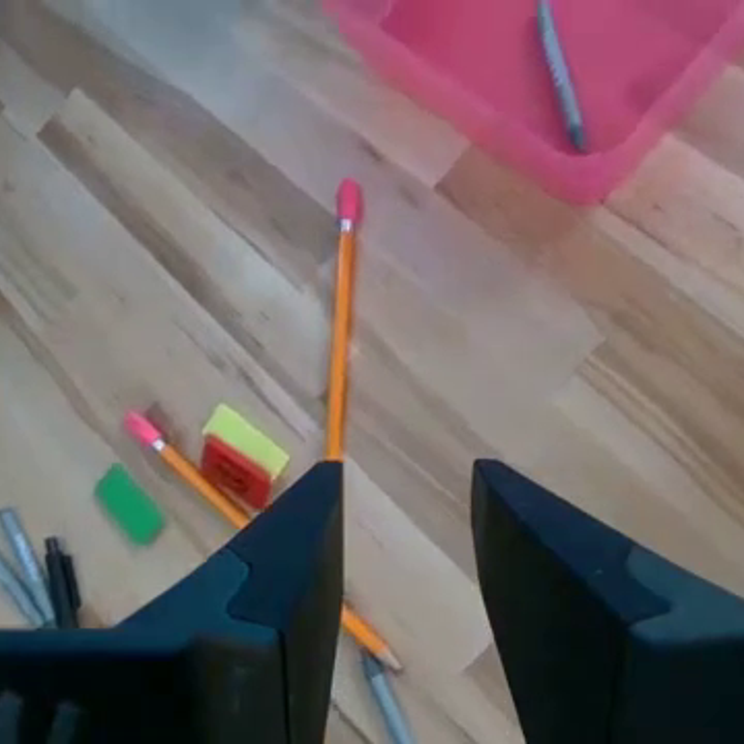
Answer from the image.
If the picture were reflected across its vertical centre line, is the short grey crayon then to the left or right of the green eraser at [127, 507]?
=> Left
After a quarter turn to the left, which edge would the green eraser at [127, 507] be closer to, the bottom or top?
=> Bottom
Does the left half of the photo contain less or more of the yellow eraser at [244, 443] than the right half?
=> More
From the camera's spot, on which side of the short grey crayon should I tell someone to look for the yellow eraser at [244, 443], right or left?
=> Left
